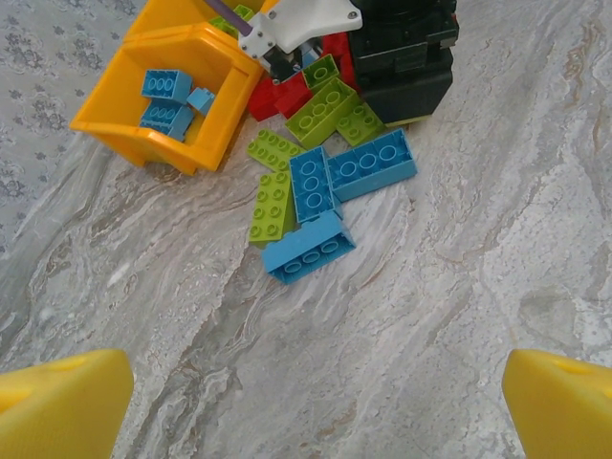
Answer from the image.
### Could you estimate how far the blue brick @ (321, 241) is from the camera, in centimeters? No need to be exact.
Close to 26cm.

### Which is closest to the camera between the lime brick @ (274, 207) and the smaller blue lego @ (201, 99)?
The lime brick is closer to the camera.

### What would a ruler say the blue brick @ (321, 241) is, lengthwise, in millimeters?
65mm or so.

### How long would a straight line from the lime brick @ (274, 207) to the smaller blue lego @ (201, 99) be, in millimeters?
Just about 170mm.

